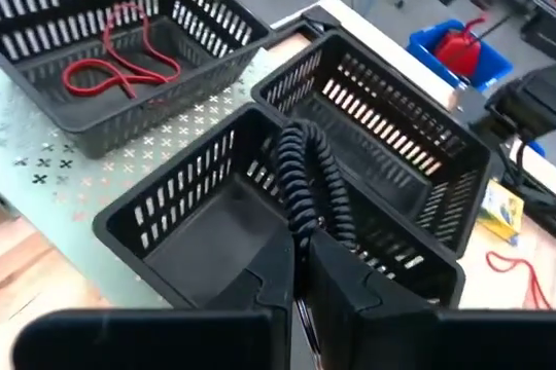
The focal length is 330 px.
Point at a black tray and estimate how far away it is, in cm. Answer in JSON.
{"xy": [405, 148], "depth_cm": 27.6}
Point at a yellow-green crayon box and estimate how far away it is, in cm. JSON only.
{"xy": [500, 210], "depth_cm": 49.5}
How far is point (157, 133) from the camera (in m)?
0.227
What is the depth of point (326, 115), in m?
0.283
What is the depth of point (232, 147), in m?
0.201
